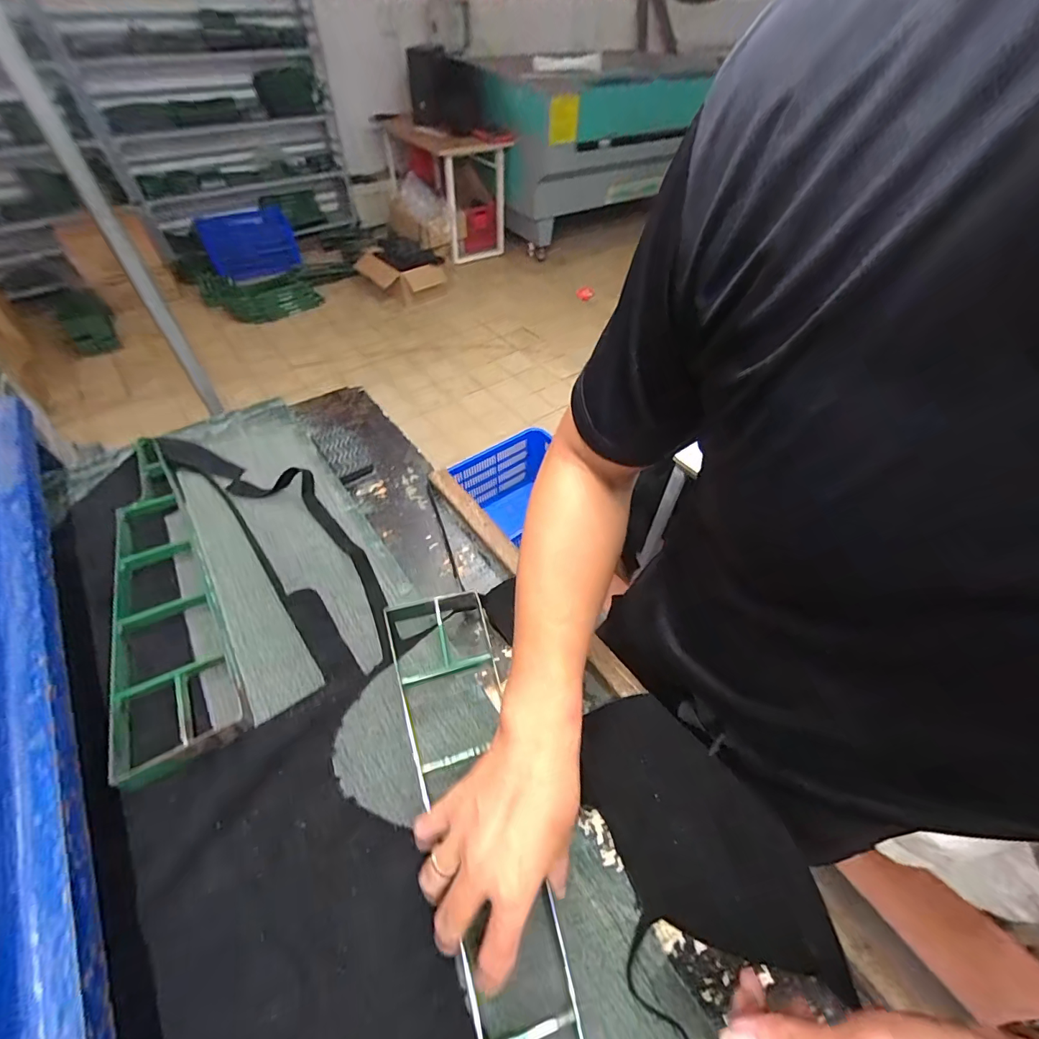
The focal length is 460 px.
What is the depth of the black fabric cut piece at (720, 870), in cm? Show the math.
Edge pixels: (589, 712), (856, 1006)
Real size ~ 36.2 cm
Apparent size = sqrt((856 - 589)**2 + (1006 - 712)**2) = 397 px
Distance = focal length * real size / apparent size = 460 * 36.2 / 397 = 41.9 cm
